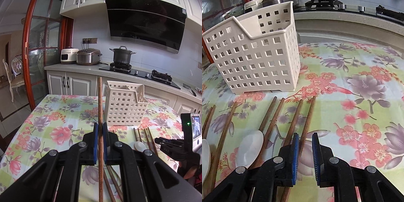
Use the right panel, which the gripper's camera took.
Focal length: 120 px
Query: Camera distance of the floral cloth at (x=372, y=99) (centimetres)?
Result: 18.0 centimetres
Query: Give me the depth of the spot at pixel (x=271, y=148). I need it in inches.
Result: 5.7 inches
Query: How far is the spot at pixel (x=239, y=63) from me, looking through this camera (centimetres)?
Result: 17.5 centimetres
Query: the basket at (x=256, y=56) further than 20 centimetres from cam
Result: no
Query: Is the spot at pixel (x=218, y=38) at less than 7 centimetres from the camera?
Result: no
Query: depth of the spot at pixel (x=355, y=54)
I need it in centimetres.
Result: 29.7 centimetres
